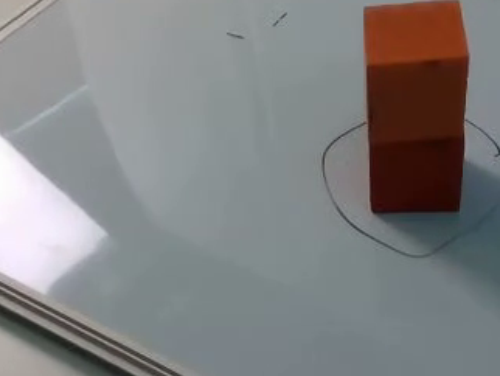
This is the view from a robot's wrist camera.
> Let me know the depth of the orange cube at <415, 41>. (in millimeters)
458
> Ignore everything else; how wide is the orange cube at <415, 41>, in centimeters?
4.7
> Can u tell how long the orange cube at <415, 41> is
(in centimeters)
10.9
